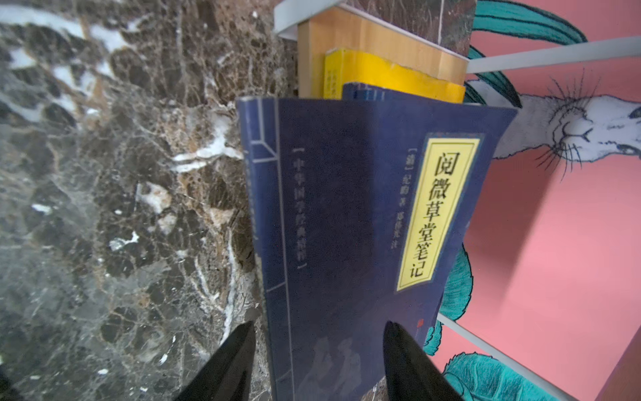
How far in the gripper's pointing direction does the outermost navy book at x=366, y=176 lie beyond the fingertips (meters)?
The outermost navy book at x=366, y=176 is 0.035 m ahead.
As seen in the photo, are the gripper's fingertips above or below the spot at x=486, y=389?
The gripper's fingertips appear above the spot at x=486, y=389 in the photo.
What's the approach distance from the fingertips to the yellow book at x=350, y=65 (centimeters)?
Estimated 7.2 cm.
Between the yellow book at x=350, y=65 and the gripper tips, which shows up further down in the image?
In the image, the gripper tips appear further down.
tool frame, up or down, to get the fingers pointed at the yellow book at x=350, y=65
In the gripper frame, pointing straight at the yellow book at x=350, y=65 requires the gripper to move up.
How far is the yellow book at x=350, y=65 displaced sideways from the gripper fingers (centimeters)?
It's 1.9 cm to the right.
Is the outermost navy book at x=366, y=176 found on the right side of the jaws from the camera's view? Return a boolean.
true
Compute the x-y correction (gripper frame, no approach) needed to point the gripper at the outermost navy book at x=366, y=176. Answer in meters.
Move the gripper 0.023 m to the right and 0.054 m up.
